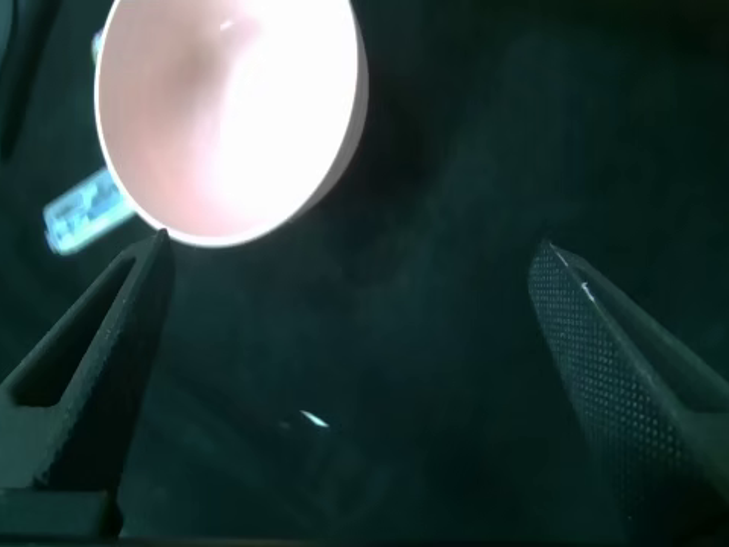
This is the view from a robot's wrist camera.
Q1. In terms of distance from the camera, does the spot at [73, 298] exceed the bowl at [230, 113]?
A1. Yes

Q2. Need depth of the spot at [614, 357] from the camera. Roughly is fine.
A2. 10 centimetres

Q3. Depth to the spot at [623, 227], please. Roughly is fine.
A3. 24 centimetres

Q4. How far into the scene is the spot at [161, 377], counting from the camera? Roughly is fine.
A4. 34 centimetres

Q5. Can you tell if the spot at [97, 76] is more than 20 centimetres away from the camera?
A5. Yes

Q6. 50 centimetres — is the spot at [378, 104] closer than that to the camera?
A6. Yes

